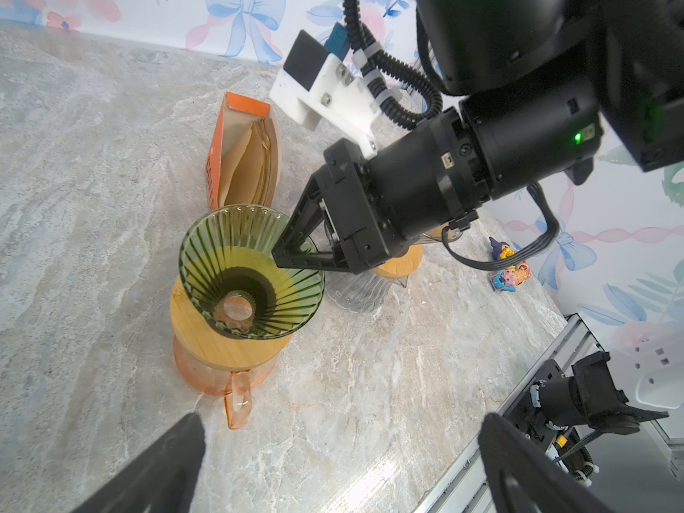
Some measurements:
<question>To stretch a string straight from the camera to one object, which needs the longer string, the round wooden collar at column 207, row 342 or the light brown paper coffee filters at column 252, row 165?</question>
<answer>the light brown paper coffee filters</answer>
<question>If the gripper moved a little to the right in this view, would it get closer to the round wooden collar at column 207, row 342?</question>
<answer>no</answer>
